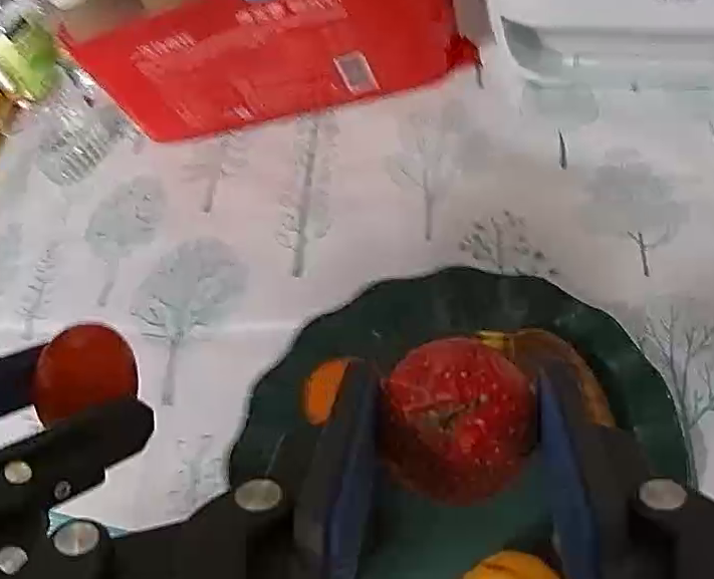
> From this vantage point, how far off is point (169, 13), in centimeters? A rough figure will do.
37 cm
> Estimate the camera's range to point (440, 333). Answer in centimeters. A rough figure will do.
35 cm
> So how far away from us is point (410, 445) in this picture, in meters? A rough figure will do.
0.11 m
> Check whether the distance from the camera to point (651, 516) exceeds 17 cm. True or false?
false
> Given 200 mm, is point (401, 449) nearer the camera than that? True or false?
true
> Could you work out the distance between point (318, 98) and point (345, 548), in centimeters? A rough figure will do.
42 cm
